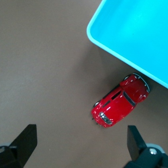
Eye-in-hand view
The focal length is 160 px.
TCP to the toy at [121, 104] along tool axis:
3.4 inches
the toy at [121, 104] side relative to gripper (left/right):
Right
